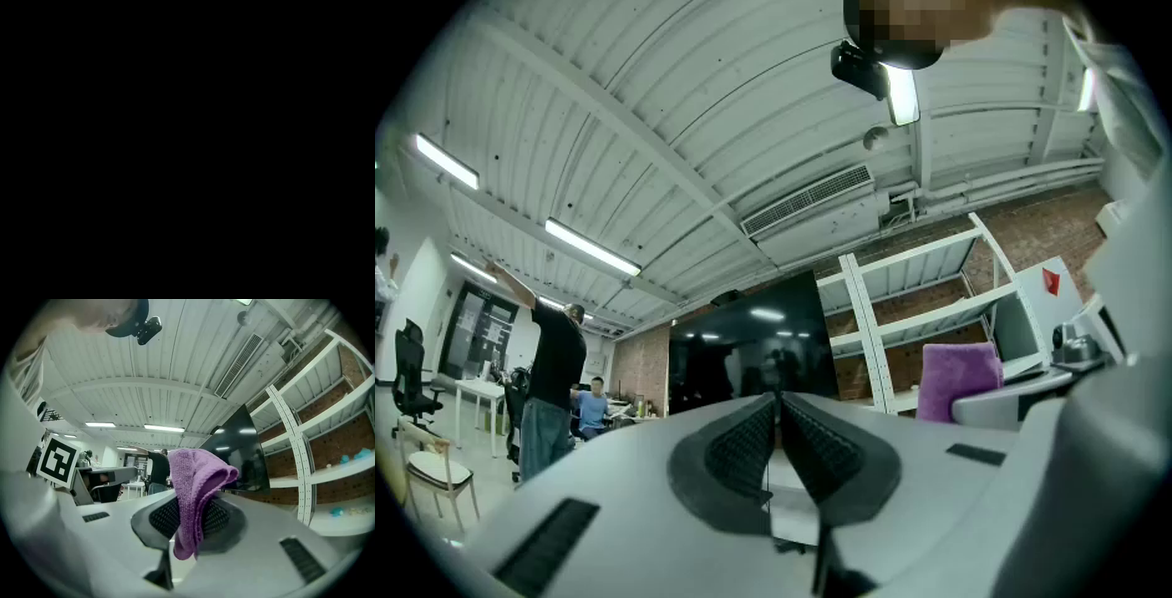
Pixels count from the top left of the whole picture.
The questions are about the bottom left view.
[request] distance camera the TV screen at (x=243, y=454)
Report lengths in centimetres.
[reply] 66.5 cm
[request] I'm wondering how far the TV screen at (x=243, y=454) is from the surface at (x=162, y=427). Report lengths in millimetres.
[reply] 2298 mm
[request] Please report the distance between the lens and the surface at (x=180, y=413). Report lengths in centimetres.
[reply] 246.1 cm
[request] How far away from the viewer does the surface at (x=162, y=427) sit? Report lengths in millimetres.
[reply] 2494 mm
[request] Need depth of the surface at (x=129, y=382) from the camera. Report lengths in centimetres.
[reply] 125.6 cm
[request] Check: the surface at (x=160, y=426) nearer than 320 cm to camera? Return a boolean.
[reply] true
